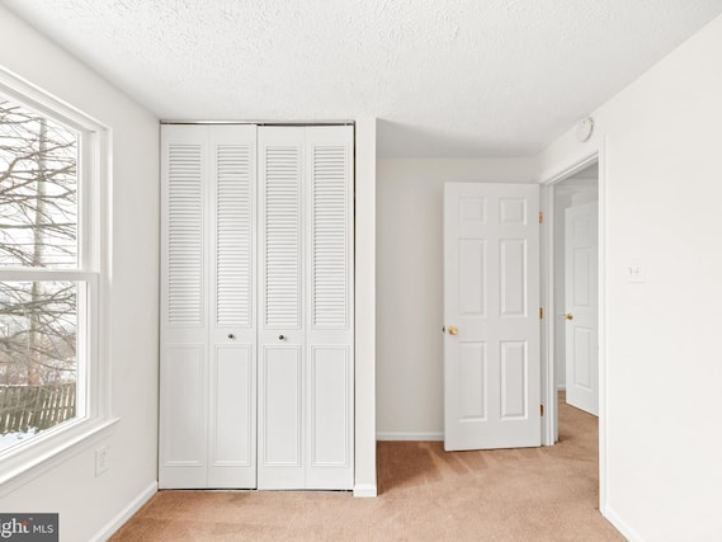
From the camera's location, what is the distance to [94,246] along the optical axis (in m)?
2.20

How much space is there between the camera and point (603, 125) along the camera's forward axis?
238 centimetres

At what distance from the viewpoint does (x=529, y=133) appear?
115 inches

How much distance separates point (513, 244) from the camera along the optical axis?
10.9 feet

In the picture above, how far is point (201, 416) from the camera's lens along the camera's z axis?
2.68 meters

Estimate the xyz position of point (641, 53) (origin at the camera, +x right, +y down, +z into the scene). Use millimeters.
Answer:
(1267, -980, 1815)

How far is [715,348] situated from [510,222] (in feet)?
6.23

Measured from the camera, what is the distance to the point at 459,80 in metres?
2.12

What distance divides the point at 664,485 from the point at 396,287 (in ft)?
7.18

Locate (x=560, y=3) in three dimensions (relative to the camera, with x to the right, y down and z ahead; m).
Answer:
(0.73, -0.98, 1.49)

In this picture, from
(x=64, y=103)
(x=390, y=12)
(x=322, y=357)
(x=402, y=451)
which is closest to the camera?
(x=390, y=12)

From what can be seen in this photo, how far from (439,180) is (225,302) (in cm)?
204

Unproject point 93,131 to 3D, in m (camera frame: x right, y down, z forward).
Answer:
(-1.39, -0.72, 2.20)

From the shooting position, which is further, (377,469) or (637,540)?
(377,469)

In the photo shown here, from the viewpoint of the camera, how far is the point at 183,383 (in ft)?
8.82

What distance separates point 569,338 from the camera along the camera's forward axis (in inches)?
173

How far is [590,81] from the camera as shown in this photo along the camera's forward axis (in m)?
2.10

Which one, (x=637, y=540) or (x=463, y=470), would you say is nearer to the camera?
(x=637, y=540)

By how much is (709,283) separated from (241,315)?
95.8 inches

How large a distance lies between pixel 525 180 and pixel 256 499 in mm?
3159

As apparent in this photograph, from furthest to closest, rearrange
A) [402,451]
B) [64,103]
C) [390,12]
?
[402,451], [64,103], [390,12]

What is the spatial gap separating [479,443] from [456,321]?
991 millimetres

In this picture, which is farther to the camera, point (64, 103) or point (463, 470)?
point (463, 470)
